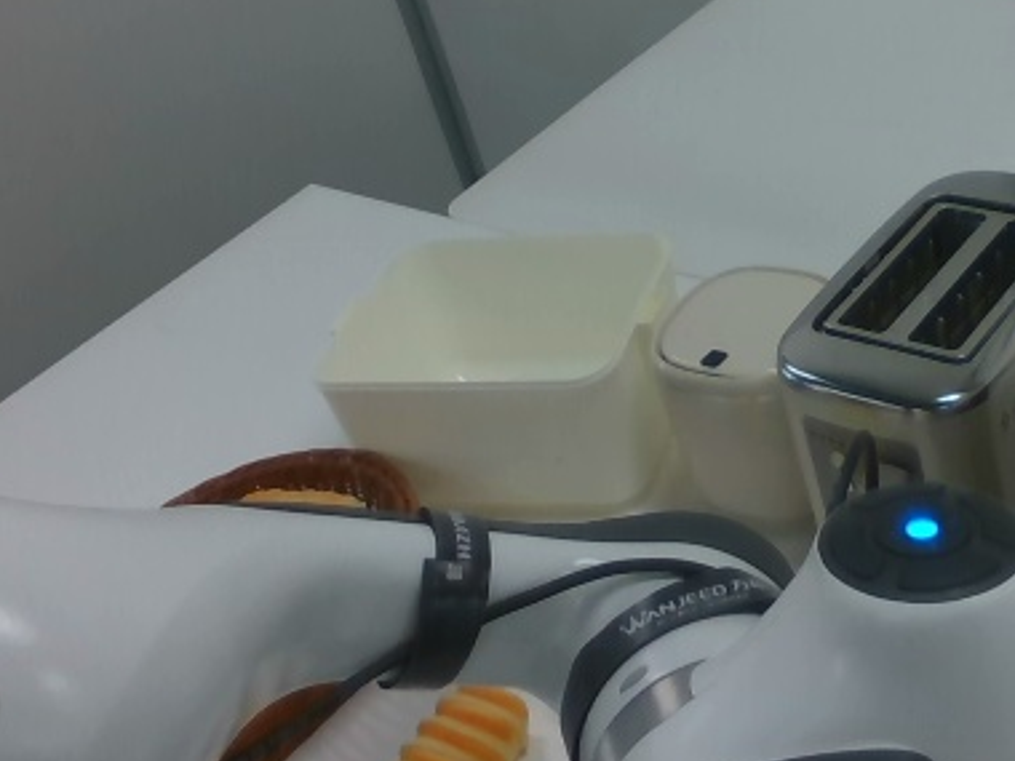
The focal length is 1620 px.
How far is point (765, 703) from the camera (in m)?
0.511
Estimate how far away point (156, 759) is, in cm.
44.8
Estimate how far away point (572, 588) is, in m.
0.597
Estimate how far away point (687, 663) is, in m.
0.547
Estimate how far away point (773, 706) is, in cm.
51.0
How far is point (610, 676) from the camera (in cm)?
56.3
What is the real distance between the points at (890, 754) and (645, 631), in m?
0.103
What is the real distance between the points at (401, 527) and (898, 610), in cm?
18.5
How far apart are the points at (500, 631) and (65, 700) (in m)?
0.188
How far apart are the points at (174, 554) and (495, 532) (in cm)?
14.2
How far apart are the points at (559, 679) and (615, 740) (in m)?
0.066
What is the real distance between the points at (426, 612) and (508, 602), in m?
0.031
